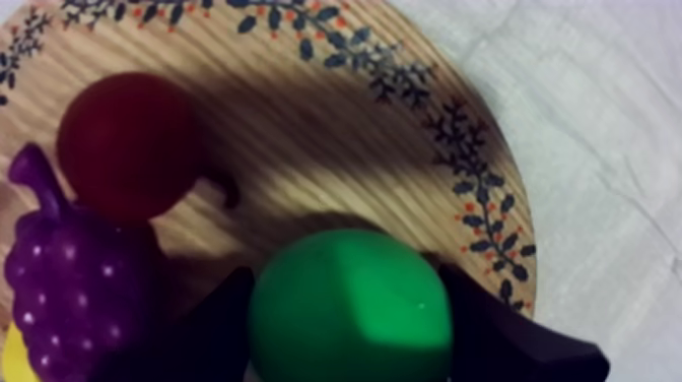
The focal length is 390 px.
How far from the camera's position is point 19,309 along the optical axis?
0.103 meters

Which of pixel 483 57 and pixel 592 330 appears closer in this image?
pixel 483 57

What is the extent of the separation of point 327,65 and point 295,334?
3.58 inches

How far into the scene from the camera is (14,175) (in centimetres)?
10.0

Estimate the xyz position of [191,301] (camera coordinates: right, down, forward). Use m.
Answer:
(-0.065, 0.046, 0.158)

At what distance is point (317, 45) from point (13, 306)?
5.94 inches

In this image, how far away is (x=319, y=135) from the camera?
14.2 centimetres

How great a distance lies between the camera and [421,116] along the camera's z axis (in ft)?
0.455

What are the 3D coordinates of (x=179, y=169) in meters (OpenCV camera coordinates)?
(-0.053, -0.008, 0.122)

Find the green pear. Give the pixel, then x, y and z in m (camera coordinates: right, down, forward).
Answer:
[351,306], at (0.003, 0.029, 0.098)

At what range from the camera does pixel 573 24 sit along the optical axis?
15.2 cm

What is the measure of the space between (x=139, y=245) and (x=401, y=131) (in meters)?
0.104

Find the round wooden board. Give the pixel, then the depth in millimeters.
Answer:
(304, 122), 141 millimeters

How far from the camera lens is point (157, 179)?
11.6 cm

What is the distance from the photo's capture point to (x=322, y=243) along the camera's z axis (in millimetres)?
110

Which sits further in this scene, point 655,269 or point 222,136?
point 655,269

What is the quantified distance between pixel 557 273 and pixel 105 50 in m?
0.229

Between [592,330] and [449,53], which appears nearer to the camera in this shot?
[449,53]

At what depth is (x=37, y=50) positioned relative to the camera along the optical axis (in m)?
0.125

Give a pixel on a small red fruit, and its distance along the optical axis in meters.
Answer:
(126, 142), 0.106 meters
